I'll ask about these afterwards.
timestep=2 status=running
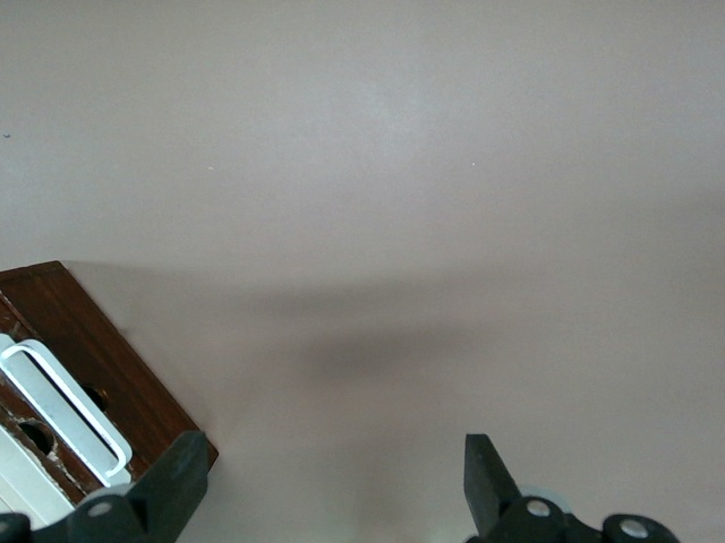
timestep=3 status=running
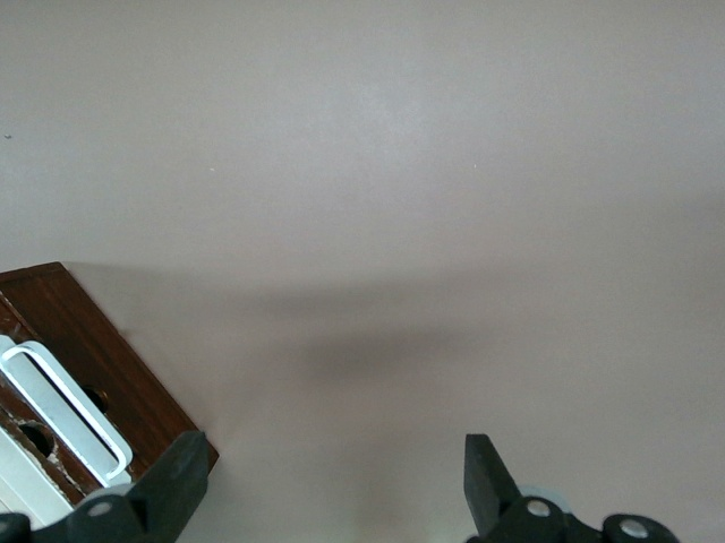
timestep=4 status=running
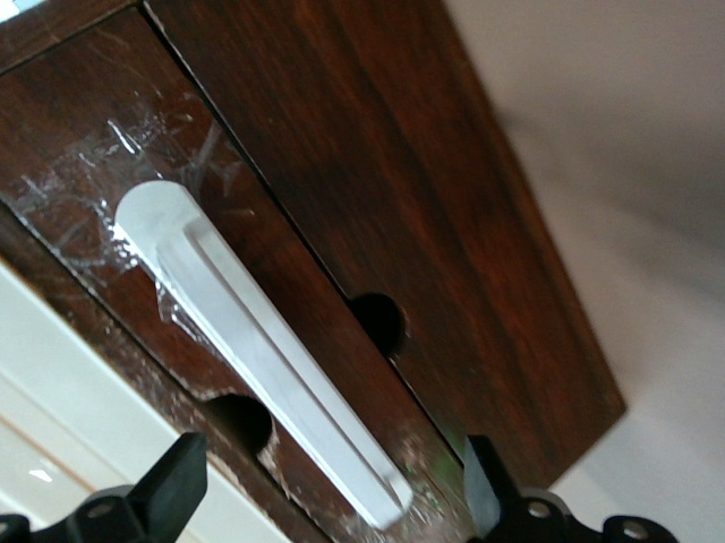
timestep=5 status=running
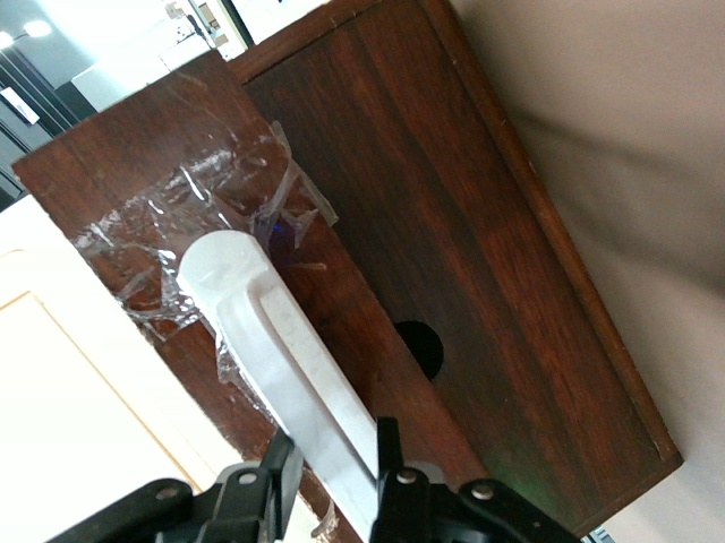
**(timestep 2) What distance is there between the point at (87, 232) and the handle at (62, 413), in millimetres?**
~251 mm

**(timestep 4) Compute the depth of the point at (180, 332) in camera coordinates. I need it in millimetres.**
~189 mm

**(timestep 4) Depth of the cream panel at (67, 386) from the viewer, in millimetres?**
~178 mm

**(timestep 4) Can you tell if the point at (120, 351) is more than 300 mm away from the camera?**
no

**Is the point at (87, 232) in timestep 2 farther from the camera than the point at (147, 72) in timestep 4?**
yes

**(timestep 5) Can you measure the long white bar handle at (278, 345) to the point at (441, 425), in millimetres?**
~91 mm

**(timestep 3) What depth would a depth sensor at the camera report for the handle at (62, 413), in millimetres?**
~442 mm

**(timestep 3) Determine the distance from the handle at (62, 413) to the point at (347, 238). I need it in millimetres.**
~364 mm

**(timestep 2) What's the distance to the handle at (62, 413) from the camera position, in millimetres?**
~443 mm

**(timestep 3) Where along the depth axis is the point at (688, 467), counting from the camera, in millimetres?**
~634 mm

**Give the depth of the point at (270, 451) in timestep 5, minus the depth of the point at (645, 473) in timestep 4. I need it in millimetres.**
-222 mm

